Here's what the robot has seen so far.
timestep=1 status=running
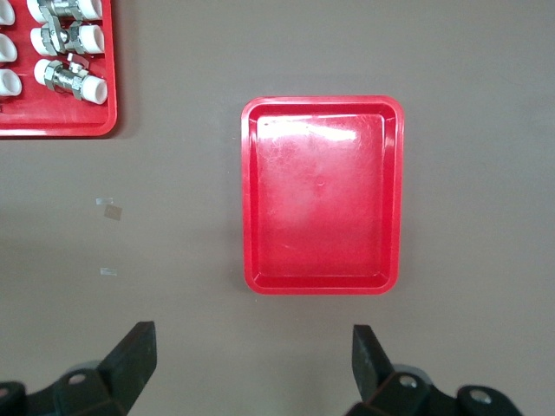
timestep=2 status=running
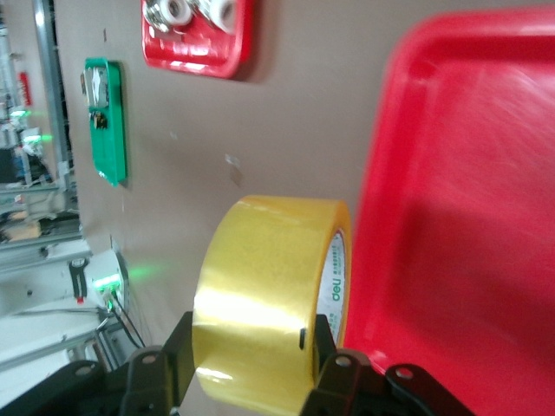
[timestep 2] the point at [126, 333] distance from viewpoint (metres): 1.183
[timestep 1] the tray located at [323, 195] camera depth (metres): 0.587
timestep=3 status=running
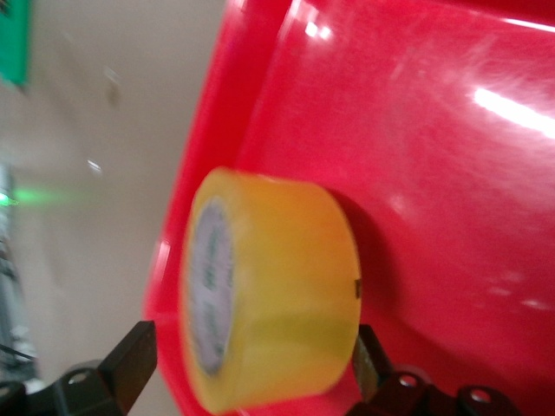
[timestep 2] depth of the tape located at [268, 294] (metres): 0.131
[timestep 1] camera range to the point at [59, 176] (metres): 0.598
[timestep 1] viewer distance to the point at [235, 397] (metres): 0.646
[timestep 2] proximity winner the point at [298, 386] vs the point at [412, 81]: point at [298, 386]
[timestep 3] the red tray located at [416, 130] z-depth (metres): 0.153
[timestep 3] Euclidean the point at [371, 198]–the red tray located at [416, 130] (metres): 0.038
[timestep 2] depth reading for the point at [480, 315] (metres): 0.253
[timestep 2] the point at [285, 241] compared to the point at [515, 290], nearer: point at [285, 241]
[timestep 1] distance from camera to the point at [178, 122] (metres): 0.579
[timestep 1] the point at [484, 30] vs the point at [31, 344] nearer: point at [484, 30]
